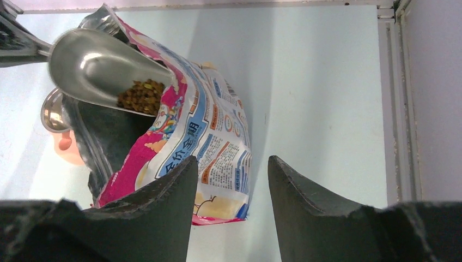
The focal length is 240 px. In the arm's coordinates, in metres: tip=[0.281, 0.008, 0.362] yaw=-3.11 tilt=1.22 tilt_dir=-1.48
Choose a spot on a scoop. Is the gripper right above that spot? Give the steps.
Scoop: pixel (97, 65)
Spot straight below the gripper: (263, 195)
Offset right in the picture ≈ -0.175 m
Offset up in the picture ≈ 0.135 m
Picture right, in the arm's axes = (cos(yaw), sin(yaw)) = (cos(-3.11), sin(-3.11)) = (-1.000, -0.032)
Picture up, in the arm's axes = (-sin(yaw), cos(yaw)) = (0.032, -1.000)
Move = offset right × picture right + offset up × picture up = -0.175 × (-1.000, -0.032) + 0.135 × (0.032, -1.000) = (0.179, -0.129) m
Target = tip + move = (0.281, 0.008) + (0.179, -0.129) = (0.460, -0.121) m
Length of the move = √(0.179² + (-0.129)²) = 0.221 m
Lined up (within 0.02 m)? 0.221 ≥ 0.02, so no
